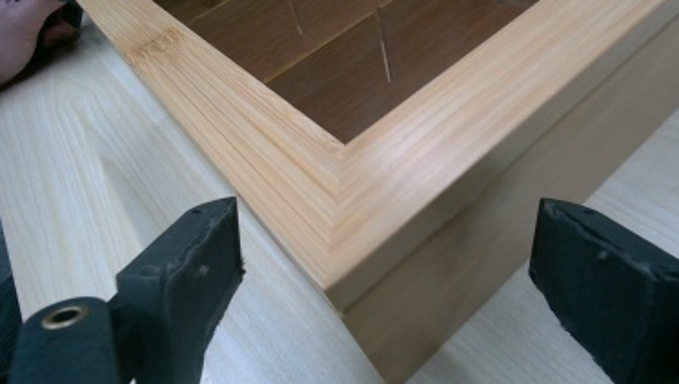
Prompt: What depth does the camera see the spot at pixel (385, 51) at in mm? No need to be exact.
Response: 159

Prompt: Is the gap between the camera and the box seen at (403, 157) smaller than 100 mm?
Response: Yes.

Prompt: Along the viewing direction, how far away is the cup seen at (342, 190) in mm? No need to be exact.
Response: Not in frame.

